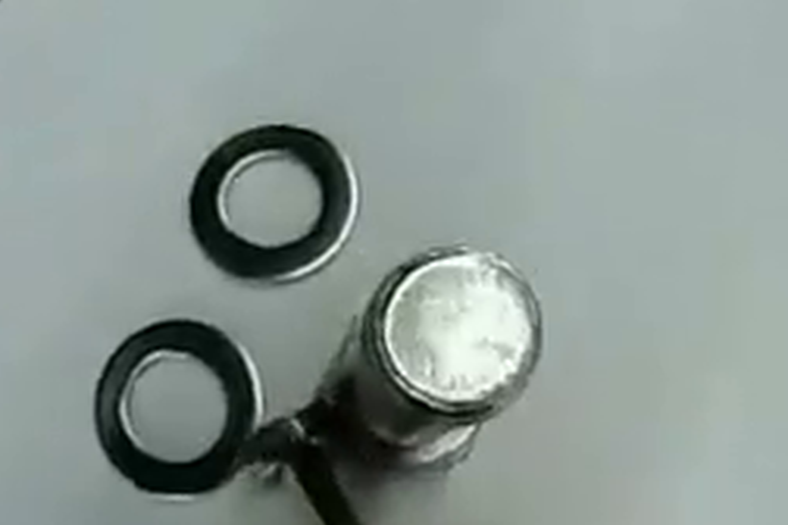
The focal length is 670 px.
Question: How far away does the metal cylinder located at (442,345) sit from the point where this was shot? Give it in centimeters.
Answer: 6.7 cm

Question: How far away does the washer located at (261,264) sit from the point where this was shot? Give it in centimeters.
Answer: 13.8 cm

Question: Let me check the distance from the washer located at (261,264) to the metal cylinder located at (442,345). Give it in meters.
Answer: 0.078 m

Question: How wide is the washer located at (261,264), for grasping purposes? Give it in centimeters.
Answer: 3.6 cm

